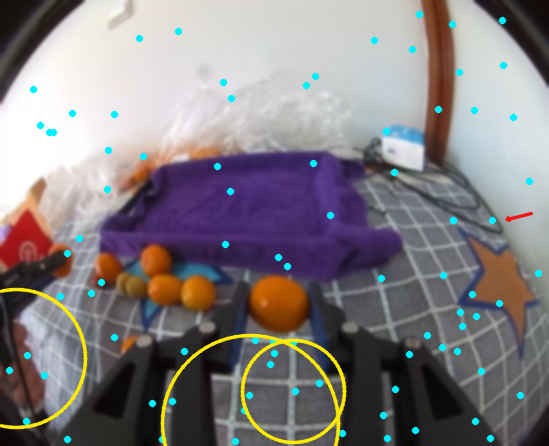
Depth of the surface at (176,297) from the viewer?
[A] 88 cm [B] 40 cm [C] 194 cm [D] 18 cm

D

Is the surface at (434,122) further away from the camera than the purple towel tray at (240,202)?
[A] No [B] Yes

B

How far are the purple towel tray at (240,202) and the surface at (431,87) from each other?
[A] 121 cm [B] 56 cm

B

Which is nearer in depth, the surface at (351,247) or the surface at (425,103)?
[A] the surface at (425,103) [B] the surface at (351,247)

B

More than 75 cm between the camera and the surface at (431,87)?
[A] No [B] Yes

A

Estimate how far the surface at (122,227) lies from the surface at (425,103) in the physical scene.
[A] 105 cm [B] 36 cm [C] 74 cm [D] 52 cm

C

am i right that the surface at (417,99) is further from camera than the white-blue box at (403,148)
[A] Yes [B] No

A

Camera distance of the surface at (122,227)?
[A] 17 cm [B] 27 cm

B

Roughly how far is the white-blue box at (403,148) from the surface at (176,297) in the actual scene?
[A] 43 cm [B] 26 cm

A

